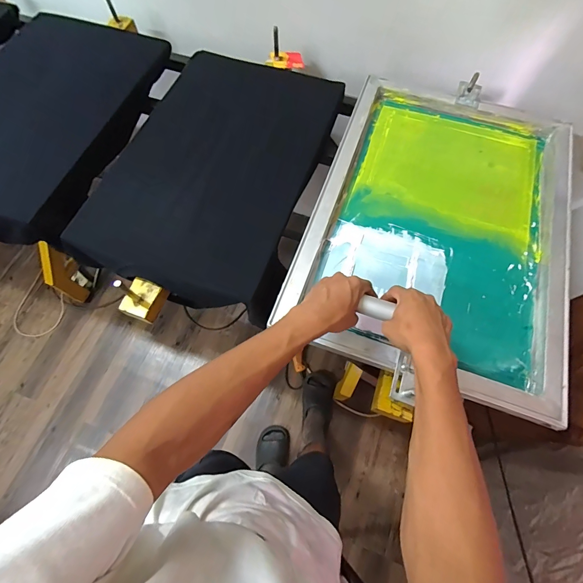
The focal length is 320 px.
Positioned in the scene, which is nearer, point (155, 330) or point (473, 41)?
point (473, 41)

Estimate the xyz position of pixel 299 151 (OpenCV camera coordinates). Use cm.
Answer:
(1.9, -32.4, 74.6)

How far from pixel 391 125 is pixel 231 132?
37.5 cm

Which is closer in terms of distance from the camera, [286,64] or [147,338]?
[286,64]

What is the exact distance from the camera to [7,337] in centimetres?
143.2

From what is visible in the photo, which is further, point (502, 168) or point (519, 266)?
point (502, 168)

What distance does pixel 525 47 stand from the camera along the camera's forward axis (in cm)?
69.8

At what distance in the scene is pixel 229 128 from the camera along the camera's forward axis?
2.514 feet

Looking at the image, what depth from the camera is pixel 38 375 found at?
136.8 cm

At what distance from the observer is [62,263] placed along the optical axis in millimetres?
1304

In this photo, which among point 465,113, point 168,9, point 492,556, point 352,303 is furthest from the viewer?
point 168,9

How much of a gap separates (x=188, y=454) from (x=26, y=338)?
1.536 metres

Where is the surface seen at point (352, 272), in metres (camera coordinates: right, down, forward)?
(0.112, -0.034, 0.591)

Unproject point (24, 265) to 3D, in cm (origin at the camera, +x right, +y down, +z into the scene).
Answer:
(-127.8, -12.4, 153.9)

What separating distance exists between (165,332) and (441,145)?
1261mm

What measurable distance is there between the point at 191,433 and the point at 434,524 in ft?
0.750

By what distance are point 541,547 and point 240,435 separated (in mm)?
940

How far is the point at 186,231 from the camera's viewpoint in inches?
24.63

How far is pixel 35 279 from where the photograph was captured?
4.964 feet

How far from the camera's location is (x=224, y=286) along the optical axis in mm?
649

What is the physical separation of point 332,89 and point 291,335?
27.57 inches

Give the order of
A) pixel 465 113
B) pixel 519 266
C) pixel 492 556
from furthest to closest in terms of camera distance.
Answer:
pixel 465 113 > pixel 519 266 > pixel 492 556

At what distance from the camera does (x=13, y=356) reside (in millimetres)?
1389
